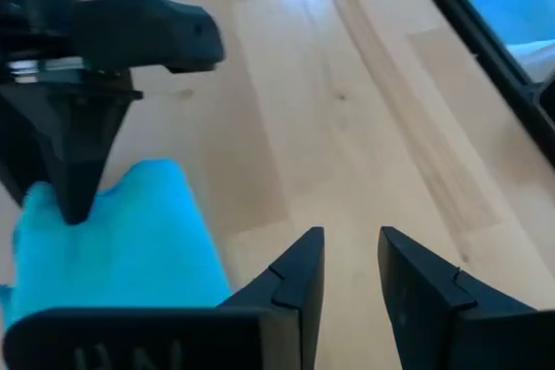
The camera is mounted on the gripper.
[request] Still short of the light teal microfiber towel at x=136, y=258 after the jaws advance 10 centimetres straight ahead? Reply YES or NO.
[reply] NO
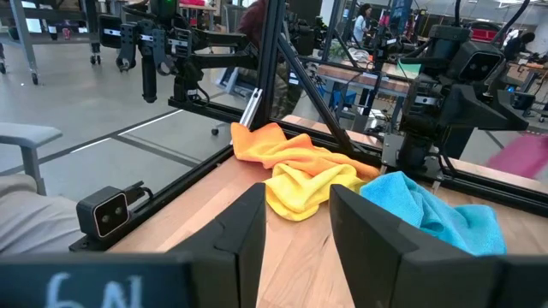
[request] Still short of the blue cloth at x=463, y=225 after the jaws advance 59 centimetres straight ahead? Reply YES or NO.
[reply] NO
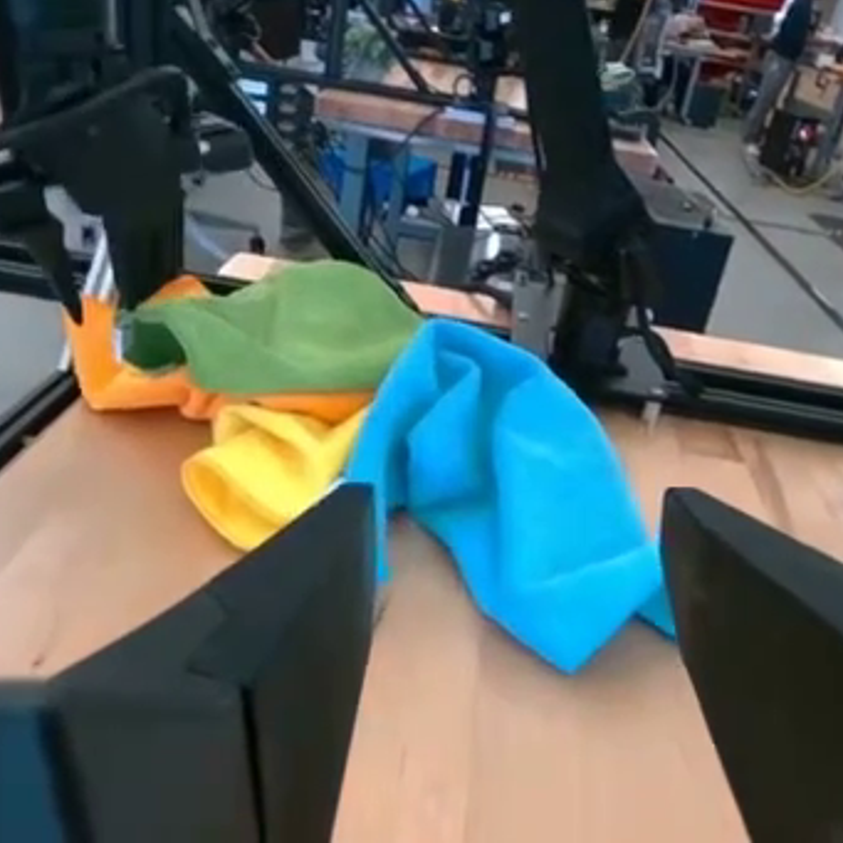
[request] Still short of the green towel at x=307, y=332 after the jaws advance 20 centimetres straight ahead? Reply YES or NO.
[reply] YES
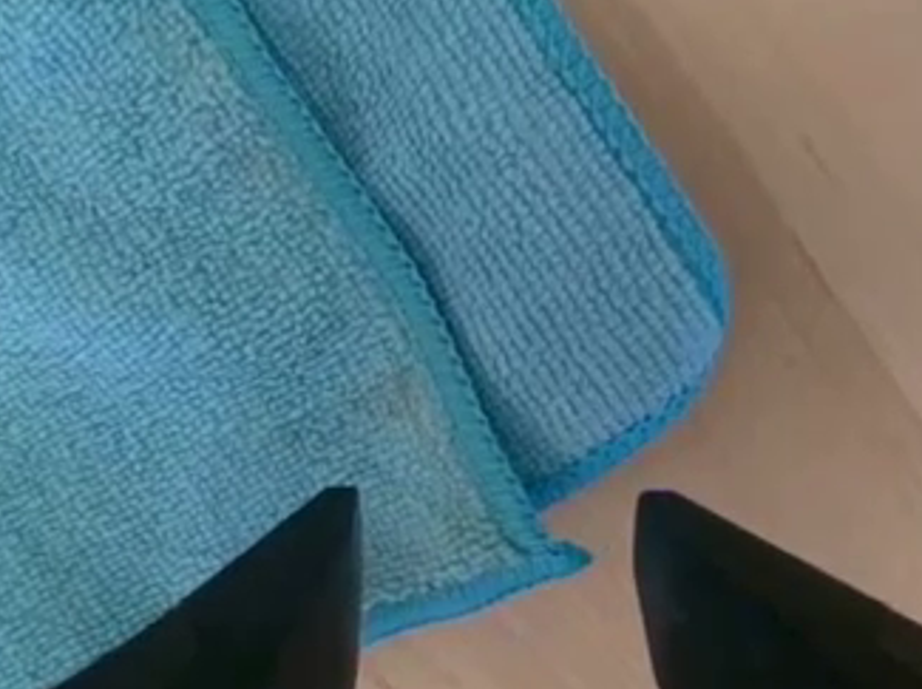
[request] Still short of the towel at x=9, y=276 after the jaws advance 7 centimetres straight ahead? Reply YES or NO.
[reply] NO
